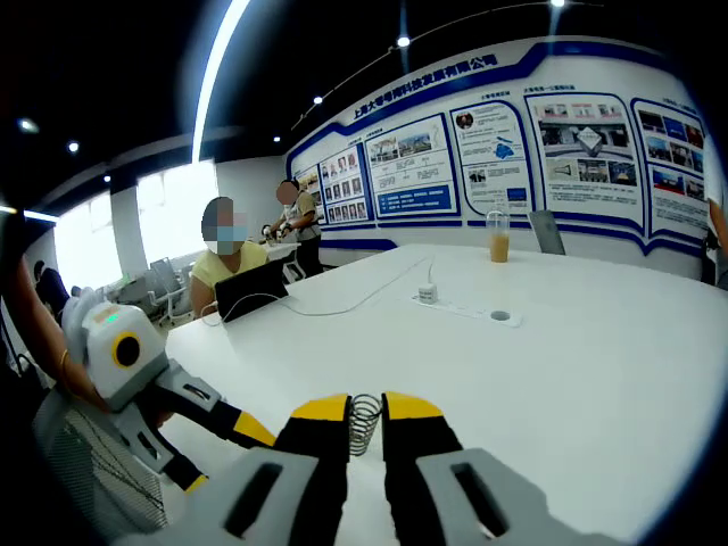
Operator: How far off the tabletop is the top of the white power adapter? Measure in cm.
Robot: about 3.9 centimeters
